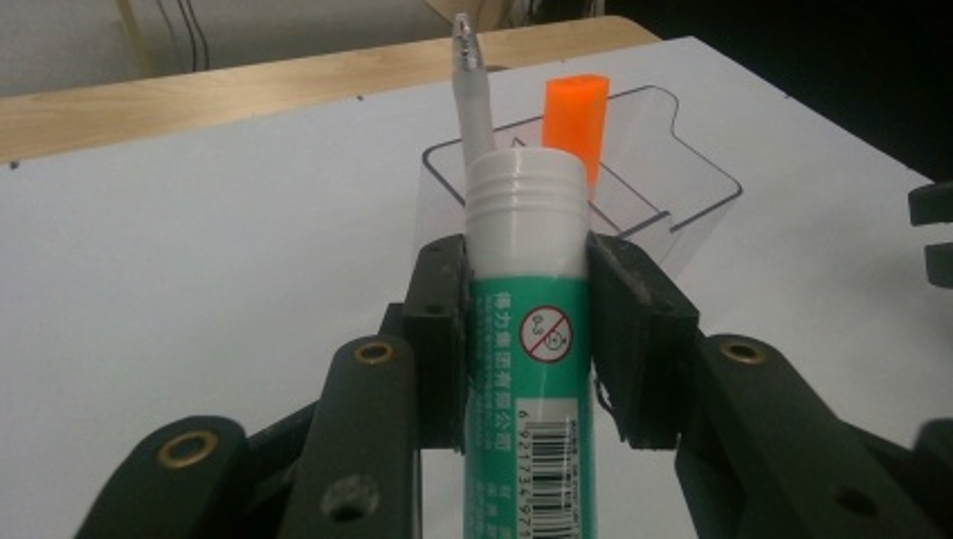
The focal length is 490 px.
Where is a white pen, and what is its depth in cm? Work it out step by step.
Location: (473, 102)
Edges: (454, 96), (489, 91)
Size in pixels = √((489 − 454)² + (96 − 91)²) = 35 px
Actual size ≈ 1.1 cm
Depth = focal length × actual size ÷ size in pixels = 490 × 1.1 ÷ 35 = 15.4 cm
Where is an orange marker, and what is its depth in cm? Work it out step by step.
Location: (574, 117)
Edges: (542, 130), (602, 135)
Size in pixels = √((602 − 542)² + (135 − 130)²) = 60 px
Actual size ≈ 2.2 cm
Depth = focal length × actual size ÷ size in pixels = 490 × 2.2 ÷ 60 = 18.0 cm
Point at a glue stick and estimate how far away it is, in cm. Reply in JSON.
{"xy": [527, 335], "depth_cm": 9.1}
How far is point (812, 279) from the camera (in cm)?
30.7
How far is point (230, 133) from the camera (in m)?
0.31
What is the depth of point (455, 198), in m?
0.15
